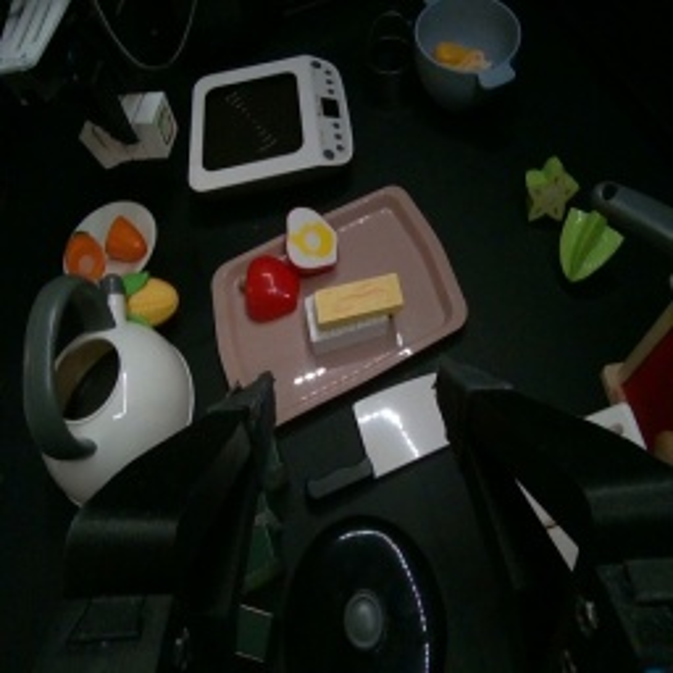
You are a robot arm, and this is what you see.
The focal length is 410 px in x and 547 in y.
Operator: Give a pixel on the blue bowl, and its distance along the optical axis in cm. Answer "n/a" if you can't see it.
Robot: x=469, y=46, 56.1 centimetres
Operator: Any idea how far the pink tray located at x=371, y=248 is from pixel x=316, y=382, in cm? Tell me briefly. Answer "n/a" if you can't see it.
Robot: Around 13.5 centimetres.
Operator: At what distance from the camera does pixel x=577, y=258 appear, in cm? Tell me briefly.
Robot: It's about 40.5 centimetres away.
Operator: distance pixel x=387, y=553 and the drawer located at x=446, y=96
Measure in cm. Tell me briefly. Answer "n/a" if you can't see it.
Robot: n/a
